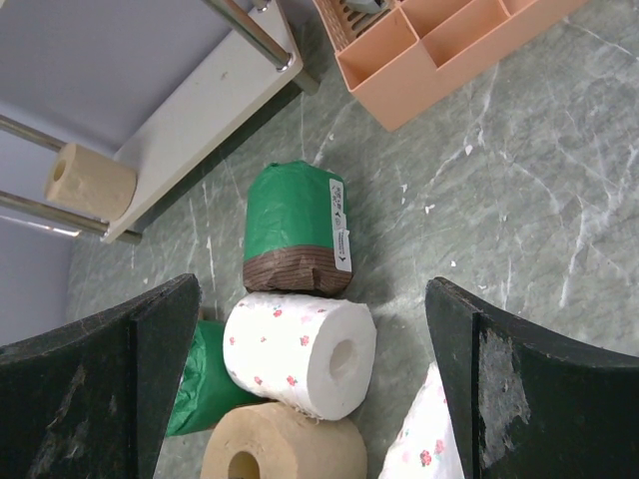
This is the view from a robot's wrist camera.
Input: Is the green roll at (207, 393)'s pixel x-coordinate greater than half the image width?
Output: no
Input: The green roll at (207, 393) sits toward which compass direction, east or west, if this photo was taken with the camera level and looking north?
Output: west
